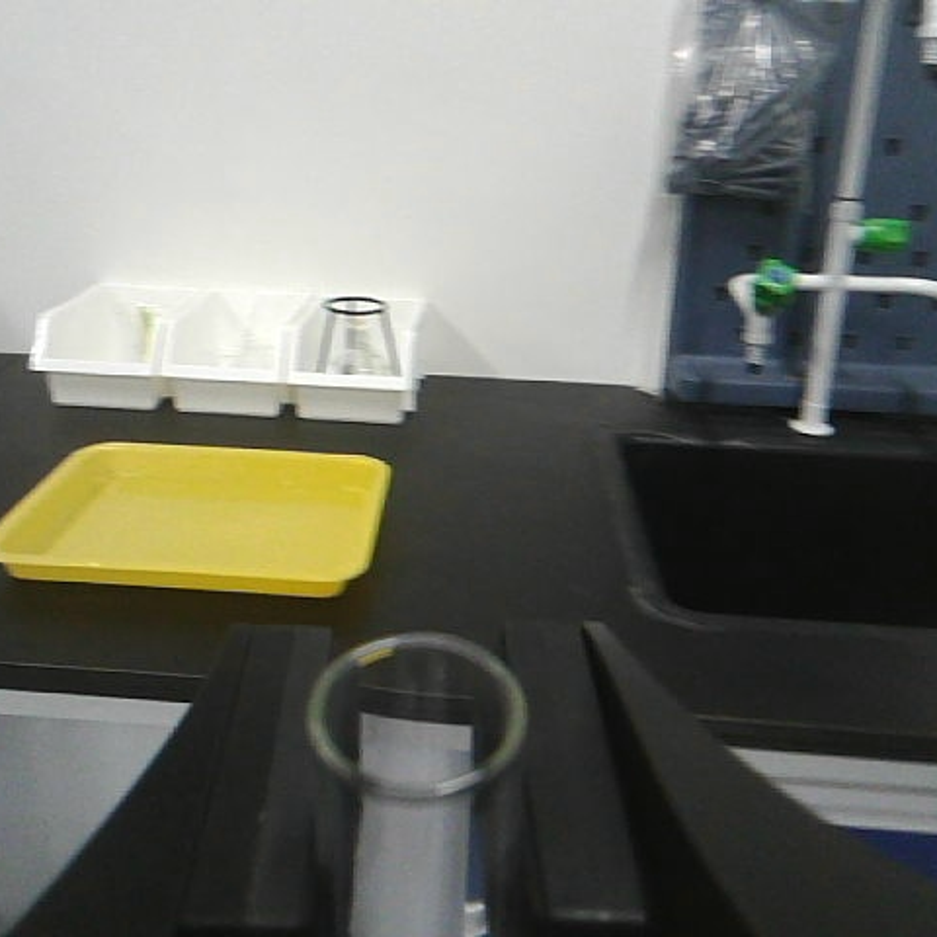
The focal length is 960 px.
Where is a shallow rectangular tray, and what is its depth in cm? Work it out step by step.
Position in the image: (276, 522)
Endpoints: (15, 505), (377, 528)
Span in pixels = sqrt((377 - 15)^2 + (528 - 505)^2) = 363 px
Physical span: about 34.0 cm
Depth = focal length * physical span / span in pixels = 960 * 34.0 / 363 = 89.9 cm
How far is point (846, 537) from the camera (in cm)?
118.6
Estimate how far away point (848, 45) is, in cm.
115.8
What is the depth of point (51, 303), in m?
1.414
